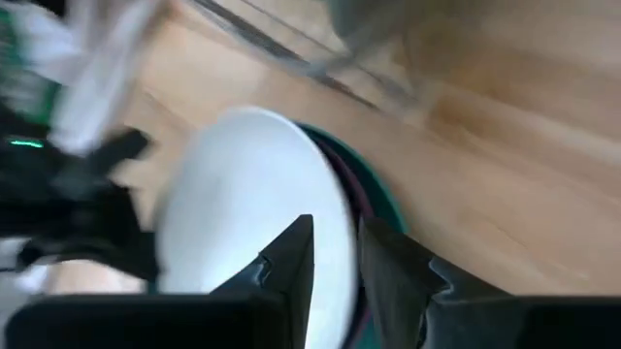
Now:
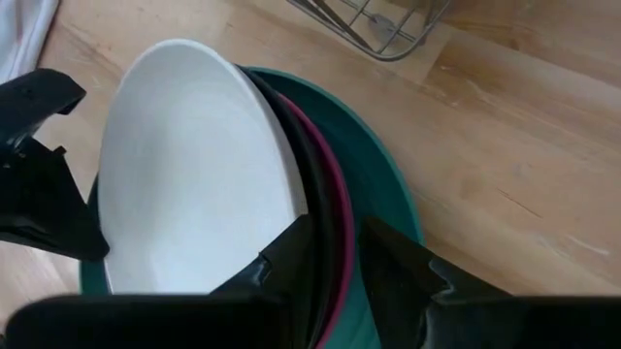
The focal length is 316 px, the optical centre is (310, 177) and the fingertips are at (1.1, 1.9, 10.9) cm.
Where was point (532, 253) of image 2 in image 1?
[523, 277]
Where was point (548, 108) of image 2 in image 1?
[525, 148]
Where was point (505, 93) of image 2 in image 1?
[489, 136]
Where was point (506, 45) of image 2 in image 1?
[487, 95]
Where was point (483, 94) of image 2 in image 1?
[472, 137]
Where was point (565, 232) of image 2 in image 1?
[553, 260]
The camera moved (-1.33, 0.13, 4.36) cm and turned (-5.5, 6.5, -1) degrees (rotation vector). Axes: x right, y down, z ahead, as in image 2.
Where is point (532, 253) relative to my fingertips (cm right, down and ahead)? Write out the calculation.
In image 1: (523, 277)
Lens distortion: small
With the camera's turn undone = (523, 277) rotated by (5.5, -6.5, 1) degrees = (469, 242)
Disparity in x = 469 - 532 = -63 px
Pixels from centre = 469 - 310 = 159 px
Depth = (focal length * move right - pixels from centre * move ahead) / disparity = (316 * (-1.33) - 159 * 4.36) / (-63) = (-420.28 - 693.24) / (-63) = -1113.52 / (-63) = 17.7 cm
Right of the camera: about 12.7 cm
Down from the camera: about 4.3 cm
From the fingertips = (right, down, depth) - fingertips = (12.7, 4.3, 17.7) - (1.1, 1.9, 10.9) = (11.6, 2.4, 6.8) cm
If I closed now, would that point be between the fingertips? no
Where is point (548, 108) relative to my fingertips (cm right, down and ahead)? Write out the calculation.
In image 1: (525, 148)
Lens distortion: small
With the camera's turn undone = (525, 148) rotated by (5.5, -6.5, 1) degrees = (479, 123)
Disparity in x = 479 - 548 = -69 px
Pixels from centre = 479 - 310 = 169 px
Depth = (focal length * move right - pixels from centre * move ahead) / disparity = (316 * (-1.33) - 169 * 4.36) / (-69) = (-420.28 - 736.84) / (-69) = -1157.12 / (-69) = 16.8 cm
Right of the camera: about 12.9 cm
Down from the camera: about -3.8 cm
From the fingertips = (right, down, depth) - fingertips = (12.9, -3.8, 16.8) - (1.1, 1.9, 10.9) = (11.8, -5.7, 5.9) cm
If I closed now, would that point be between the fingertips? no
